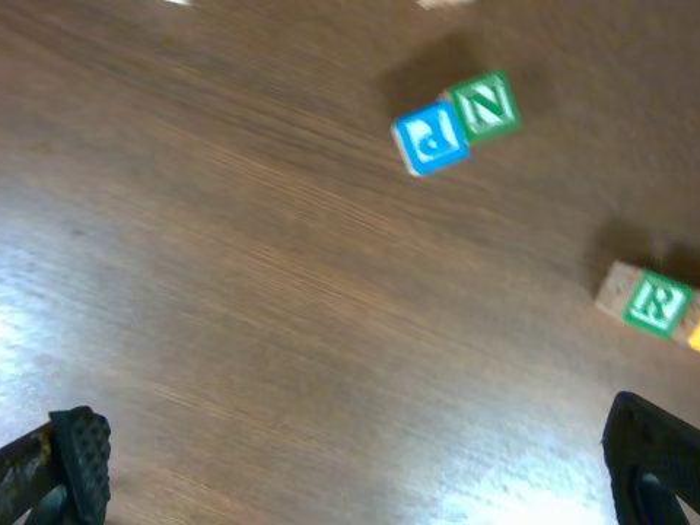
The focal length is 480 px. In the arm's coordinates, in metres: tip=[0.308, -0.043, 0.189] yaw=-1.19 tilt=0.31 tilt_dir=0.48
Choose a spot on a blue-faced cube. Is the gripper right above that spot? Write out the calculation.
Blue-faced cube: pixel (426, 130)
Spot straight below the gripper: (350, 270)
Error right in the picture ≈ 0.039 m
Error up in the picture ≈ 0.081 m
Picture right, in the arm's axes = (cos(yaw), sin(yaw)) = (cos(-1.19), sin(-1.19)) = (0.372, -0.928)
Picture up, in the arm's axes = (-sin(yaw), cos(yaw)) = (0.928, 0.372)
Move = error right · picture right + error up · picture up = 0.039 · (0.372, -0.928) + 0.081 · (0.928, 0.372) = (0.090, -0.006) m
Goal = tip + move = (0.308, -0.043) + (0.090, -0.006) = (0.398, -0.049) m
Distance to move = √(0.090² + (-0.006)²) = 0.090 m
Lined up (within 0.02 m)? 0.090 ≥ 0.02, so no
